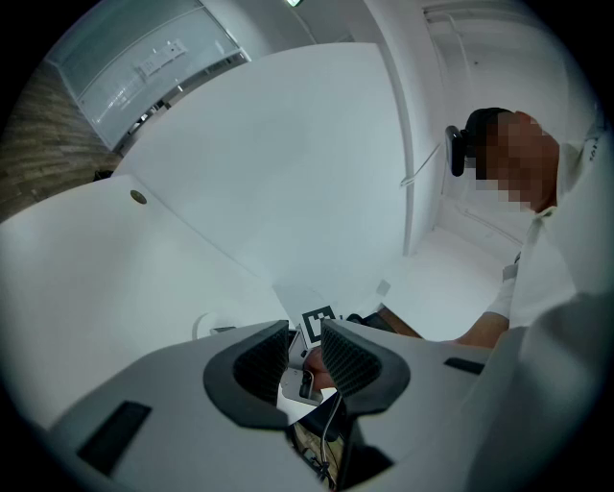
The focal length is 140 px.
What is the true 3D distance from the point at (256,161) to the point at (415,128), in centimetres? 124.3 cm.
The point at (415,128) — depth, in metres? 0.783 m.
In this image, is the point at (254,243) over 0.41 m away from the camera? Yes.
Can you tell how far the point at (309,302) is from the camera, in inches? 45.1 in.
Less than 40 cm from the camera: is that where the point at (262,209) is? No.
